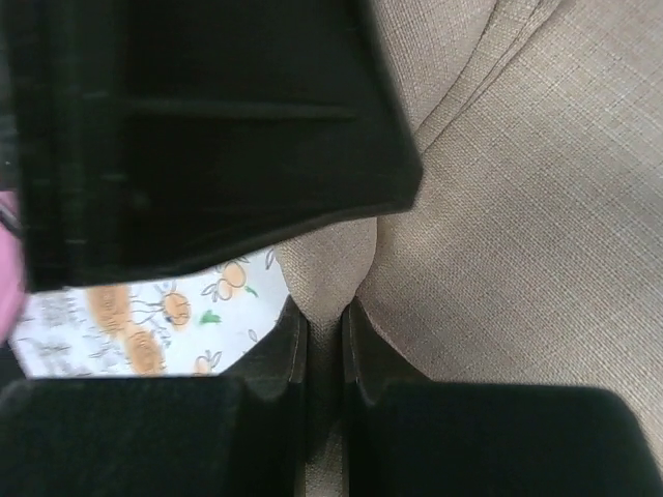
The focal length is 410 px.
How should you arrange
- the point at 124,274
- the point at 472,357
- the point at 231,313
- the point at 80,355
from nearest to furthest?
the point at 124,274
the point at 472,357
the point at 231,313
the point at 80,355

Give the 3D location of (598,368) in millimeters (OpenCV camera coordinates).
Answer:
(78, 34, 117)

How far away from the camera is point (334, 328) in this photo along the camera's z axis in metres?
0.12

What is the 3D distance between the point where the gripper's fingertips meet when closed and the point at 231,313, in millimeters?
58

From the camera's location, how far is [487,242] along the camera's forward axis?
129mm

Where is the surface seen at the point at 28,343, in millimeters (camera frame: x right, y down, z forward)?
(-212, 63, 281)

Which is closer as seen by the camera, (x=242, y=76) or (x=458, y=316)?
(x=242, y=76)

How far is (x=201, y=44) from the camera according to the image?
0.06 m

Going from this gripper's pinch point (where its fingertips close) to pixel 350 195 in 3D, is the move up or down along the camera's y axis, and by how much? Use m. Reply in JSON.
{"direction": "up", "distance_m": 0.032}

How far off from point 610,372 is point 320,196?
100 mm

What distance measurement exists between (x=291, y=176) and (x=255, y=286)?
0.11 metres

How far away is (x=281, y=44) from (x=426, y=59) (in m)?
0.07

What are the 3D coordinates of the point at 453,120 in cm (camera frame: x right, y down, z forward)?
(3.9, -4.2, 13.0)

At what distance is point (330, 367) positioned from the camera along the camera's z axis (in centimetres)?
12.0

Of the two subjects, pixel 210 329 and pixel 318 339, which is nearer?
pixel 318 339

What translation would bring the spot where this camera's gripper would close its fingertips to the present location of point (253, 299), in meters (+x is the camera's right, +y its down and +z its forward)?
(-0.033, 0.001, 0.029)

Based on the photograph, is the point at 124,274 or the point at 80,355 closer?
the point at 124,274

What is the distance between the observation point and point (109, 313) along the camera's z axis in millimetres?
231

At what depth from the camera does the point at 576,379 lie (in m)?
0.12

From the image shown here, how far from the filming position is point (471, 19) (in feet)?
0.37

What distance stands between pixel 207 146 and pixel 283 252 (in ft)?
0.18

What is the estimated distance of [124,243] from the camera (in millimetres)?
55

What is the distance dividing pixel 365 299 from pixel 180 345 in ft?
0.35

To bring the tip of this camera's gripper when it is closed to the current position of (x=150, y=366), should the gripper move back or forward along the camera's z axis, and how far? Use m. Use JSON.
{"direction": "forward", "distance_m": 0.068}

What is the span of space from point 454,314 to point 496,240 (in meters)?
0.03

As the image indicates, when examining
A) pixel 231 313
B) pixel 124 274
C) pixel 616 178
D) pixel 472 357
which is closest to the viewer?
pixel 124 274

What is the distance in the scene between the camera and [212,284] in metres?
0.19
